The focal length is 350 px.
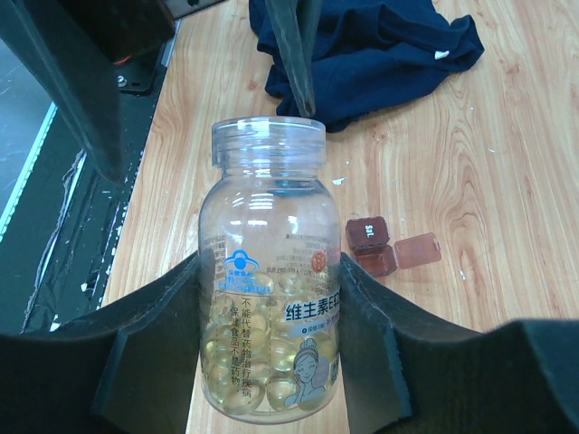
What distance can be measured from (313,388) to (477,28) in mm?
578

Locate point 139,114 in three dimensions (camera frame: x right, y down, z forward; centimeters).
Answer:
(-18.0, -12.3, 42.7)

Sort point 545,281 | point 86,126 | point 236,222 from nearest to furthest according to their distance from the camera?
point 236,222 < point 86,126 < point 545,281

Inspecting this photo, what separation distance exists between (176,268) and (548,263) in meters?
0.389

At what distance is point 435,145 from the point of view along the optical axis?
417mm

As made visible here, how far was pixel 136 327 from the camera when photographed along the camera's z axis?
0.076 meters

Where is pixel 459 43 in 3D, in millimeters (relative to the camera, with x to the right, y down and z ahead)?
(214, -213, 434)

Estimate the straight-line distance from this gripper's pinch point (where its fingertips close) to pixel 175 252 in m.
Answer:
0.233

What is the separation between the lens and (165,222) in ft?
1.212

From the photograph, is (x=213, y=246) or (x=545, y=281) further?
(x=545, y=281)

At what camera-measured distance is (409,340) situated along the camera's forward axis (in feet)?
0.187

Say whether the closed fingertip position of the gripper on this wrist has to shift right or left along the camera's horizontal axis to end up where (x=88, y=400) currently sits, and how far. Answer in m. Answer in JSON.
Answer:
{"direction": "left", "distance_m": 0.028}

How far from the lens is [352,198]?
0.386 metres

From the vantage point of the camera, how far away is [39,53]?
132mm

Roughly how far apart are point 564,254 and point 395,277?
183 millimetres

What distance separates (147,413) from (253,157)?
72 millimetres

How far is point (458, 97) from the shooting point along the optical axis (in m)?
0.449

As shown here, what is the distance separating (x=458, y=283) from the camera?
0.348 metres

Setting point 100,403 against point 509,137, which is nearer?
point 100,403

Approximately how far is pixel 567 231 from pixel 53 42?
0.466 m

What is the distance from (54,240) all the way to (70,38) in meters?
0.275

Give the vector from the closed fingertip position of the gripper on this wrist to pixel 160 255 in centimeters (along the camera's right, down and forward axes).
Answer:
(-12.1, 2.1, 20.5)

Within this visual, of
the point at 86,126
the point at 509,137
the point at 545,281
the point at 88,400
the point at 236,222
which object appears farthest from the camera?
the point at 509,137

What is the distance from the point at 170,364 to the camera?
0.097 metres

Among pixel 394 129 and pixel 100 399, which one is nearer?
pixel 100 399

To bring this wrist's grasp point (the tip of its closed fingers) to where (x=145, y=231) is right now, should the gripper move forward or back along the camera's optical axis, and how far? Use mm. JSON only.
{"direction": "forward", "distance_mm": 216}

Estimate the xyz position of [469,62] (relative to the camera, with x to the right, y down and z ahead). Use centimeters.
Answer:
(24.0, -20.1, 46.0)
